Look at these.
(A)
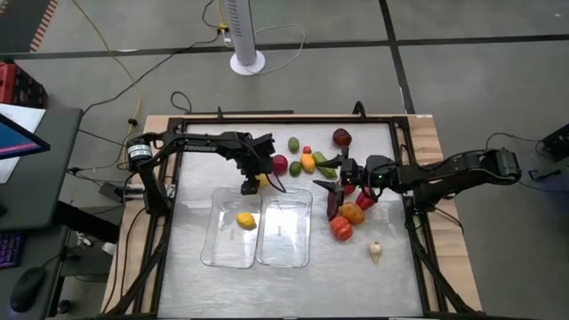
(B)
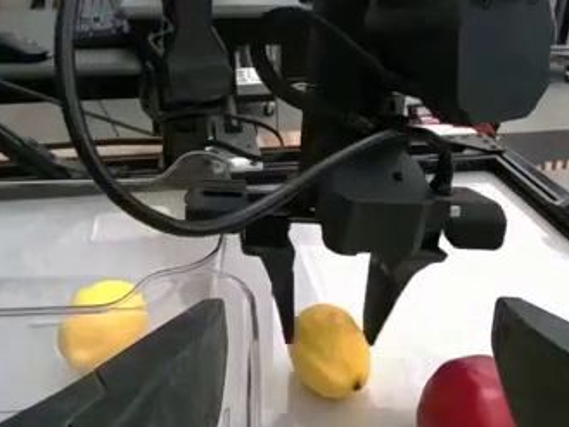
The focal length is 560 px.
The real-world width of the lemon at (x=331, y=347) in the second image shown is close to 0.051 m.
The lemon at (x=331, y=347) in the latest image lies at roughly 0.360 m from the camera.
